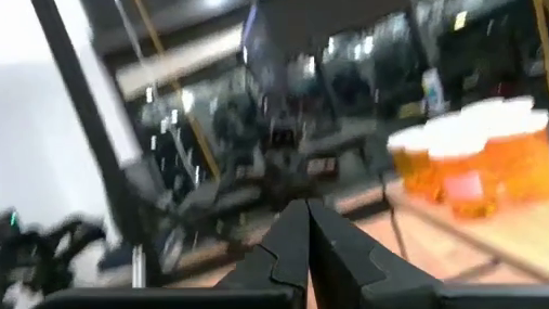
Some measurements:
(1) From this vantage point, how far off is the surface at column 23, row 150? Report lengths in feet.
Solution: 9.4 feet.
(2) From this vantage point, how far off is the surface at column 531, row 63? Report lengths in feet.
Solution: 7.5 feet.
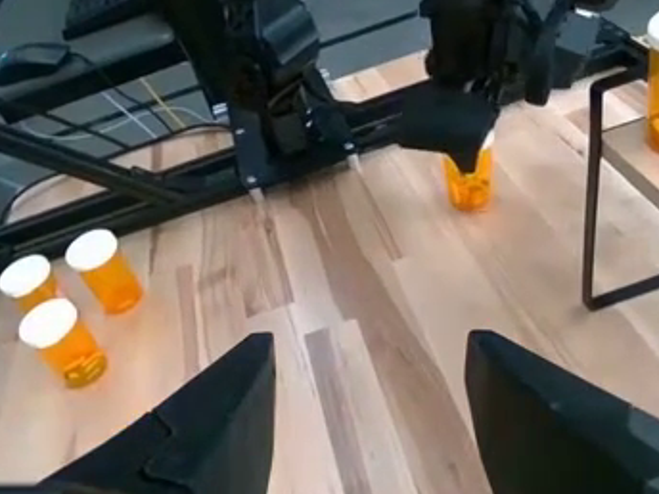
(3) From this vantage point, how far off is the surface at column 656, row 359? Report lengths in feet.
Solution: 1.3 feet.
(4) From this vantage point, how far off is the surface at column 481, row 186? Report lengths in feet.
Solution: 1.8 feet.
